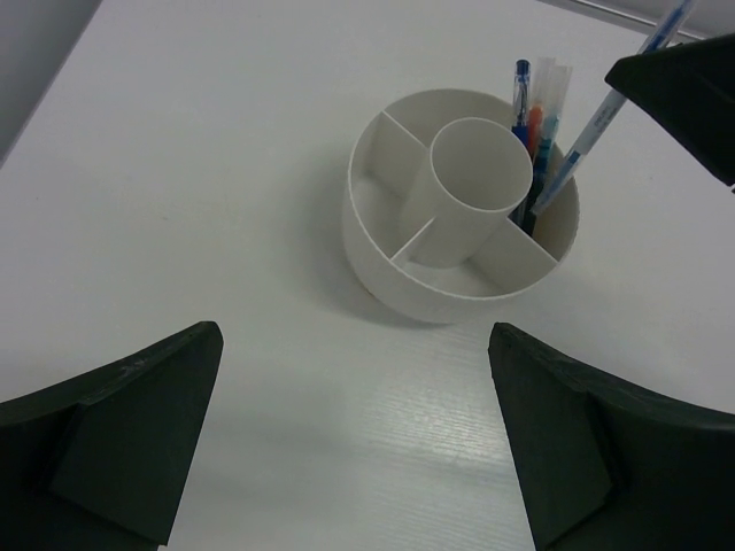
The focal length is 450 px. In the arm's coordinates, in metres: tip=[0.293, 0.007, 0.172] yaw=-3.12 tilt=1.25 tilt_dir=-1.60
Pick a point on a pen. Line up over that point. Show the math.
Pen: at (667, 28)
Where the gripper would land: (326, 394)
Gap right in the picture ≈ 0.146 m
Gap up in the picture ≈ 0.146 m
Picture right, in the arm's axes = (cos(yaw), sin(yaw)) = (cos(-3.12), sin(-3.12)) = (-1.000, -0.022)
Picture up, in the arm's axes = (-sin(yaw), cos(yaw)) = (0.022, -1.000)
Move = gap right * picture right + gap up * picture up = 0.146 * (-1.000, -0.022) + 0.146 * (0.022, -1.000) = (-0.143, -0.149) m
Goal = tip + move = (0.293, 0.007) + (-0.143, -0.149) = (0.150, -0.142) m
Length of the move = sqrt((-0.143)^2 + (-0.149)^2) = 0.207 m
Lined up already (within 0.02 m)? 0.207 >= 0.02, so no
